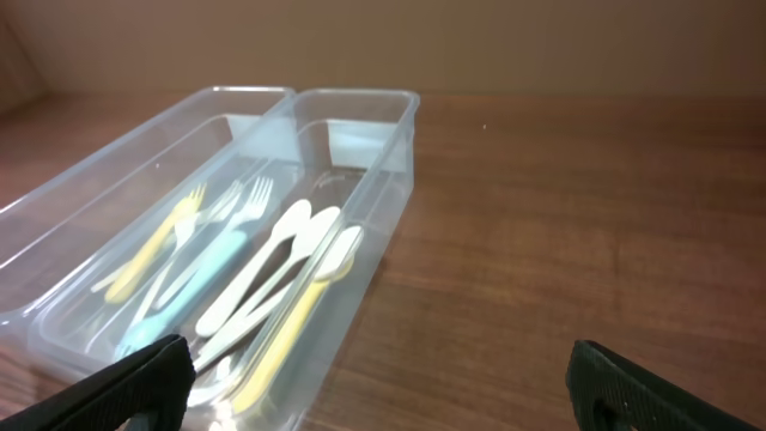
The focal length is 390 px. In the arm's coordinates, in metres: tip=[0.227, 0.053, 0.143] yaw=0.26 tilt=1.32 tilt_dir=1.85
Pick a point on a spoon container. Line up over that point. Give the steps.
Spoon container: pixel (348, 216)
Going straight down, the gripper lands: below the picture
Offset right in the picture: about -0.027 m
Offset up in the picture: about 0.141 m
Picture right, in the arm's axes = (cos(yaw), sin(yaw)) = (cos(0.26), sin(0.26)) = (0.966, 0.257)
Picture up, in the arm's axes = (-sin(yaw), cos(yaw)) = (-0.257, 0.966)
Move = offset right * picture right + offset up * picture up = -0.027 * (0.966, 0.257) + 0.141 * (-0.257, 0.966) = (-0.062, 0.129) m
Target = tip + move = (0.227, 0.053) + (-0.062, 0.129) = (0.165, 0.182) m
Distance to move = sqrt((-0.062)^2 + 0.129^2) = 0.143 m
Lined up before the move (within 0.02 m)? 0.143 >= 0.02, so no
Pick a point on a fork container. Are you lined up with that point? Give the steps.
Fork container: pixel (144, 205)
Going straight down, the gripper lands: below the picture
Offset right in the picture: about -0.262 m
Offset up in the picture: about 0.267 m
Picture right, in the arm's axes = (cos(yaw), sin(yaw)) = (cos(0.26), sin(0.26)) = (0.966, 0.257)
Picture up, in the arm's axes = (-sin(yaw), cos(yaw)) = (-0.257, 0.966)
Move = offset right * picture right + offset up * picture up = -0.262 * (0.966, 0.257) + 0.267 * (-0.257, 0.966) = (-0.322, 0.191) m
Target = tip + move = (0.227, 0.053) + (-0.322, 0.191) = (-0.095, 0.244) m
Distance to move = sqrt((-0.322)^2 + 0.191^2) = 0.374 m
Lined up (within 0.02 m)? 0.374 >= 0.02, so no
